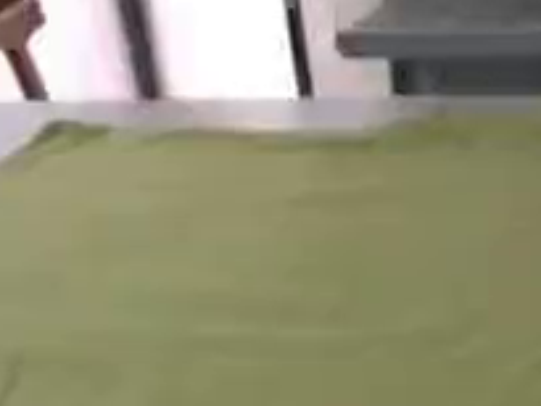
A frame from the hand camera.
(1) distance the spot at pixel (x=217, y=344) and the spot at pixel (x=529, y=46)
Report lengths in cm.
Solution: around 91.3 centimetres
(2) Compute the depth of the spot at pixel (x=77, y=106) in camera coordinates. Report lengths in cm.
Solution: around 83.5 centimetres
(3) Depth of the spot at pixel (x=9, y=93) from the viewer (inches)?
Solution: around 92.7 inches
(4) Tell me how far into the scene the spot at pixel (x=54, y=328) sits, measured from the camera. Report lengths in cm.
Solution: around 43.6 centimetres
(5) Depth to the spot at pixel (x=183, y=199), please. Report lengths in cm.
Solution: around 57.3 centimetres
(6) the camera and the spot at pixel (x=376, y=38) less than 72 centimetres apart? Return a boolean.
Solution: false
